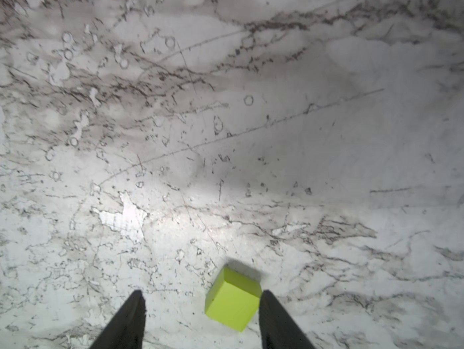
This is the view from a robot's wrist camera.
**Question:** Please say distance from gripper finger tip until the green cube. Use cm.
**Answer:** Approx. 6.3 centimeters.

